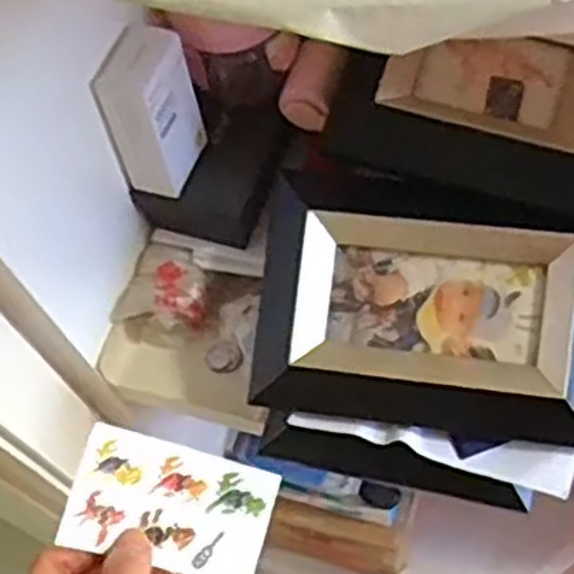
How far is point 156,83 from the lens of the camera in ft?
1.956

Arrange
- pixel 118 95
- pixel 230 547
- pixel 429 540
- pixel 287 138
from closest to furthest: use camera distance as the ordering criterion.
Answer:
pixel 230 547
pixel 118 95
pixel 287 138
pixel 429 540

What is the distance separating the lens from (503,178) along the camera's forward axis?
1.971ft

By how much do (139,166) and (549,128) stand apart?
28.7 cm

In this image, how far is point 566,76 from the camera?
59.8cm

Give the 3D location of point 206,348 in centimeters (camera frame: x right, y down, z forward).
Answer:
(-6.5, 5.1, 71.8)

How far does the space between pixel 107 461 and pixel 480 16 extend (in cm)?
24.6

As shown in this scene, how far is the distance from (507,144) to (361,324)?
6.30 inches

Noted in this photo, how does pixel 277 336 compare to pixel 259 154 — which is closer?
pixel 277 336

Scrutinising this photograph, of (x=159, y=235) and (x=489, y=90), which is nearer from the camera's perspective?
(x=489, y=90)

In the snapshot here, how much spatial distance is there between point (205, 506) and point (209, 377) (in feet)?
0.942

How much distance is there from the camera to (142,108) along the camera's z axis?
1.937 feet

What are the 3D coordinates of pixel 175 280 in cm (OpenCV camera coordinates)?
(-8.7, -0.4, 69.3)

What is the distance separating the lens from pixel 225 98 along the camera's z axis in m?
0.701

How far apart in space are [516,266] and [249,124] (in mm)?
244

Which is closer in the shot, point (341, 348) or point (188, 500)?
point (188, 500)

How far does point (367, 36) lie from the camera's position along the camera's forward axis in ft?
0.945

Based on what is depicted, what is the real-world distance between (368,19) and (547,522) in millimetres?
1139

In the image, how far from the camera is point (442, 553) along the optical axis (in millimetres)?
1291

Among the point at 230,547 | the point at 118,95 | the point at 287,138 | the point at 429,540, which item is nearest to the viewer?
the point at 230,547

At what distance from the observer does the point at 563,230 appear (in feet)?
1.923

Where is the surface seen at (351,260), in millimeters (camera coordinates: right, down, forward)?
(47, -19, 631)

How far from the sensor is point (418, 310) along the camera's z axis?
0.616 meters
